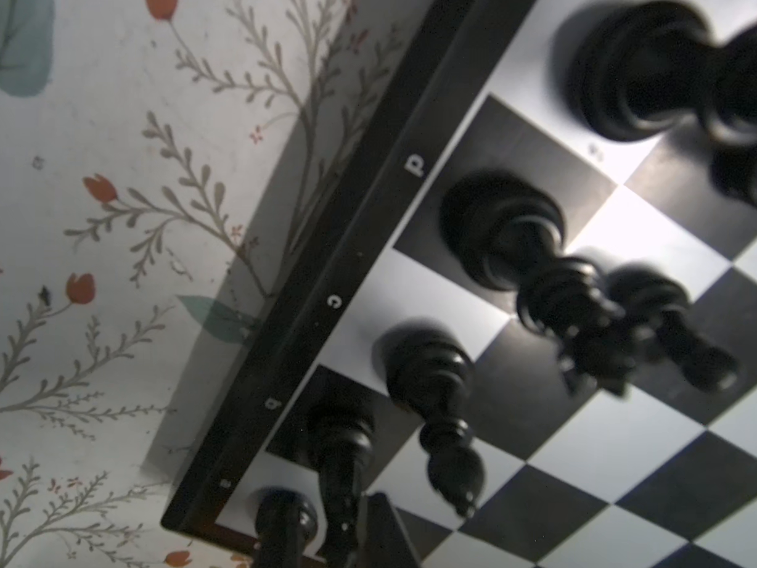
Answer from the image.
### Where would you grab the square black-and-silver chequered chessboard at (x=682, y=518), its right or left side, to pull it in toward the middle of the image? Return JSON.
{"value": "left"}

### To put the black pawn at (x=653, y=300) dead centre, is aiming the camera a bit more to the left the correct fix? Return JSON.
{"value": "no"}

### Scanning the photo from left to right, which object comes up first: the black plastic chessman at (x=427, y=364) or the black pawn at (x=653, y=300)? Return JSON.
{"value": "the black plastic chessman"}

### With x increasing rightward, is the step dx from the square black-and-silver chequered chessboard at (x=682, y=518) to the image centre positive? Return JSON.
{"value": "no"}

